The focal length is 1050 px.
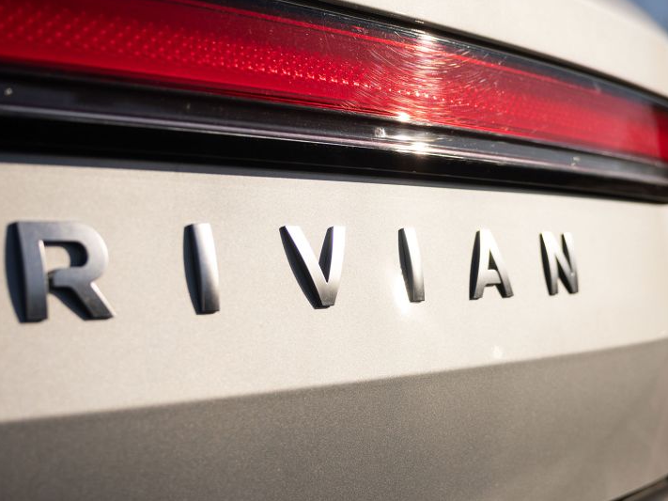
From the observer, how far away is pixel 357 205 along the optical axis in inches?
42.1

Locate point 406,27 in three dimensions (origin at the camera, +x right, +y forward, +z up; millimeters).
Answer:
(79, 1143, 242)

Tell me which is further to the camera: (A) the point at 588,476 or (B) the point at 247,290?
(A) the point at 588,476

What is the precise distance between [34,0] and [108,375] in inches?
12.3

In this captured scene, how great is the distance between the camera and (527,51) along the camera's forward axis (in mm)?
1285

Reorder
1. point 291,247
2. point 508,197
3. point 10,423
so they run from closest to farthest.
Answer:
point 10,423
point 291,247
point 508,197

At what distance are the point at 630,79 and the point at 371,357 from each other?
2.20 feet

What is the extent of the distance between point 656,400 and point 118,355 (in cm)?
93

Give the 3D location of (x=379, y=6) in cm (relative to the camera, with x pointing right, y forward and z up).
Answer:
(5, 111, 26)

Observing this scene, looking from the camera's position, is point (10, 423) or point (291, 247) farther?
point (291, 247)

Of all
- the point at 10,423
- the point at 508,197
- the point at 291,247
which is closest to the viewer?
the point at 10,423

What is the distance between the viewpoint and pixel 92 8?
0.93 m

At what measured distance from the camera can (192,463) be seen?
948mm

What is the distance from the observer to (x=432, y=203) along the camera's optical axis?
1145 millimetres

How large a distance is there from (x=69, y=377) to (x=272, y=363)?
0.20 meters

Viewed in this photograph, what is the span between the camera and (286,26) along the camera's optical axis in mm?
1042

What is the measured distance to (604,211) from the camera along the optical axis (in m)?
1.42

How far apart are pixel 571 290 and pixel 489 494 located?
0.93ft

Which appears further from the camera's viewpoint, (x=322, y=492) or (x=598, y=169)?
(x=598, y=169)

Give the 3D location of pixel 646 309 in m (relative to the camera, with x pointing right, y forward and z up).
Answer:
(0.46, 1.50, -0.09)

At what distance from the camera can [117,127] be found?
92 centimetres

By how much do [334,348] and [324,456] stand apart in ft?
0.35

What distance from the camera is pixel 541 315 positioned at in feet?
4.18
